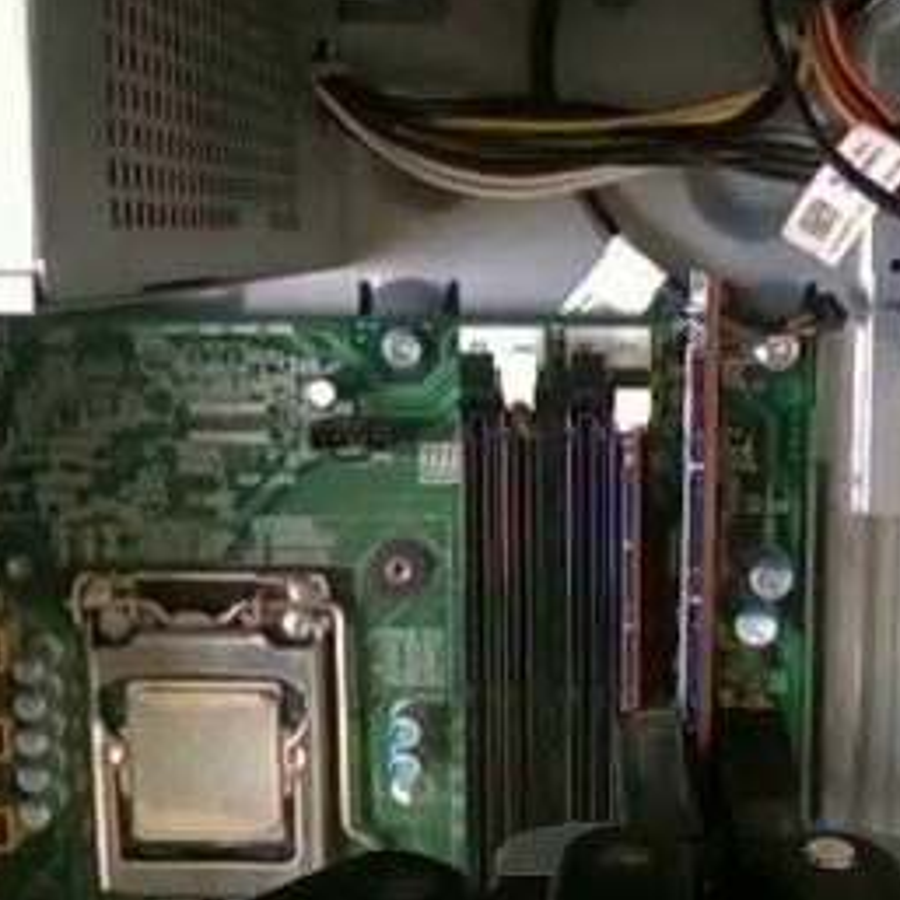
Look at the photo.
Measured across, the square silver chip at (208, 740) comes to 3 centimetres.
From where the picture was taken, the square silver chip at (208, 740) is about 27 centimetres away.
